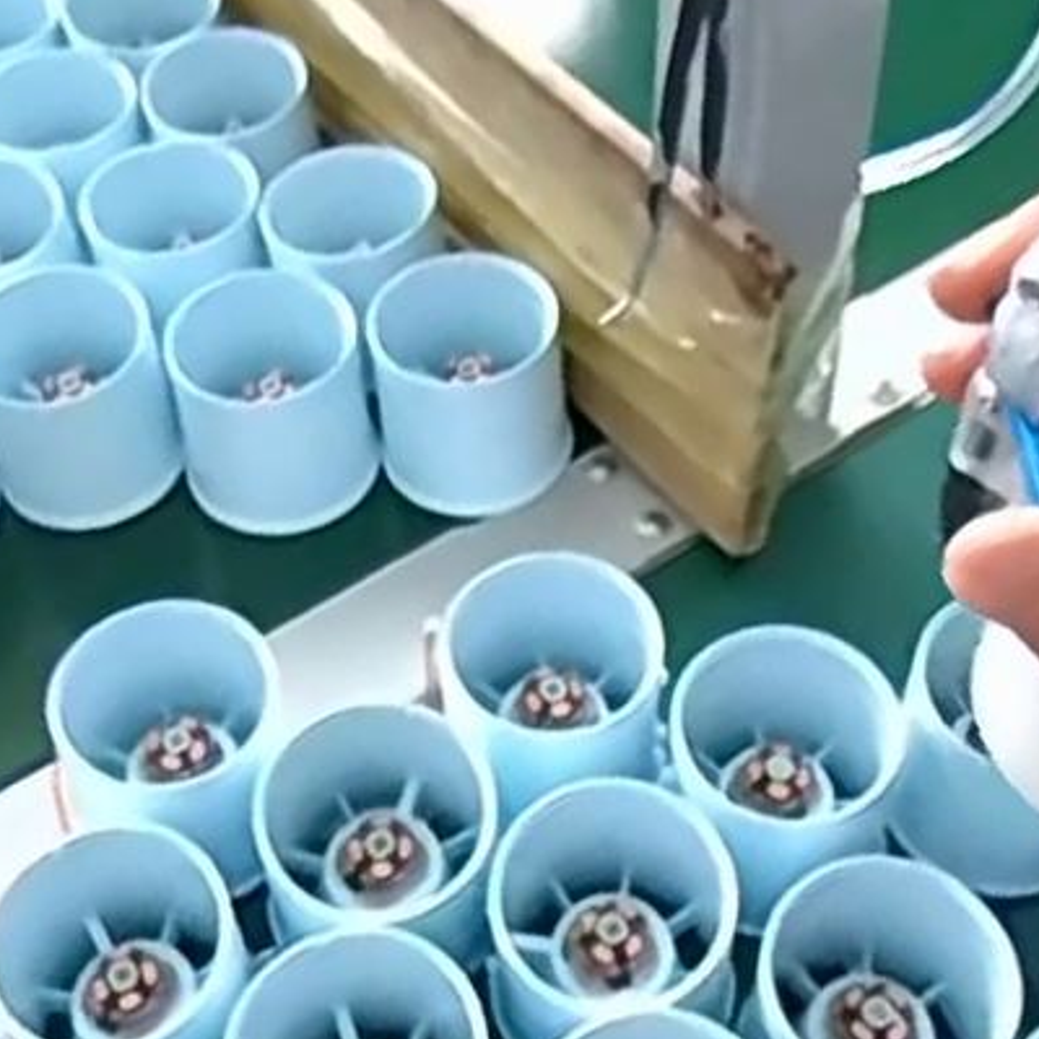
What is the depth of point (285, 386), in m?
0.49
